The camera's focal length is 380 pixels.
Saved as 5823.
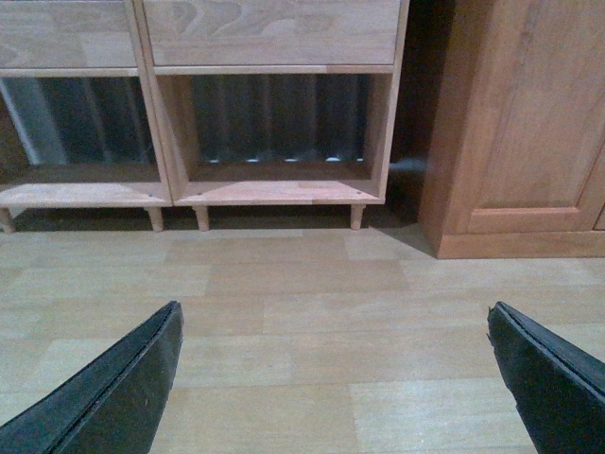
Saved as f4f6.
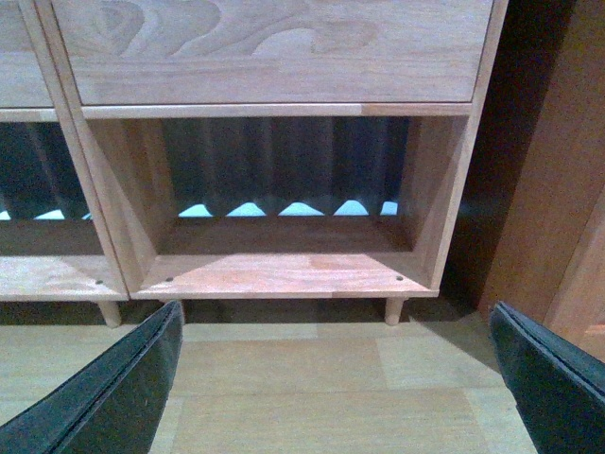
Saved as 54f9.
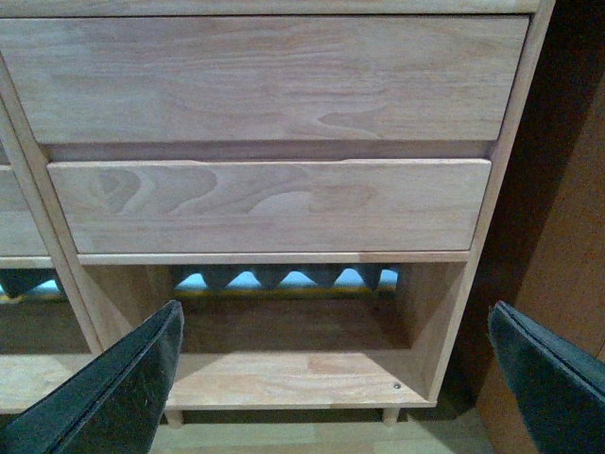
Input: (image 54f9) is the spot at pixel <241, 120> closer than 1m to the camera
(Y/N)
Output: Y
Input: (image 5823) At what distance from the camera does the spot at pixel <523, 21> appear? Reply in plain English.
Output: Along the camera's viewing axis, the spot at pixel <523, 21> is 0.740m out.
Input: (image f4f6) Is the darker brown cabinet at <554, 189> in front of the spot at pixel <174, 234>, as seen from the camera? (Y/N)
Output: Y
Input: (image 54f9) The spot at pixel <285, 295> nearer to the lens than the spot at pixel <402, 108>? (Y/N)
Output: N
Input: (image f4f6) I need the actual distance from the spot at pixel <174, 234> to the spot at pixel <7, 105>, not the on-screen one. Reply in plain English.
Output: Straight-line distance, the spot at pixel <174, 234> to the spot at pixel <7, 105>: 0.449m.
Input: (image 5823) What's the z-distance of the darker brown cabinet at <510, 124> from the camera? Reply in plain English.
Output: From where the picture was taken, the darker brown cabinet at <510, 124> is about 0.840m away.
